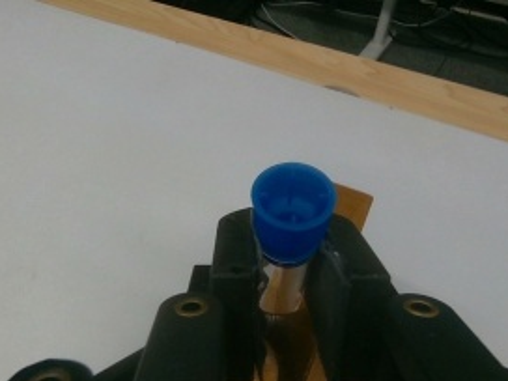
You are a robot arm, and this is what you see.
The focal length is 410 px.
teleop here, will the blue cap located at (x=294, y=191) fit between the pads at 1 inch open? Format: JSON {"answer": true}
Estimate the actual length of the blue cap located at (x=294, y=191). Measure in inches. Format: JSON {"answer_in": 0.8}
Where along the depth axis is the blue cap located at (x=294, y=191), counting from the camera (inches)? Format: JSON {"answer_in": 3.3}
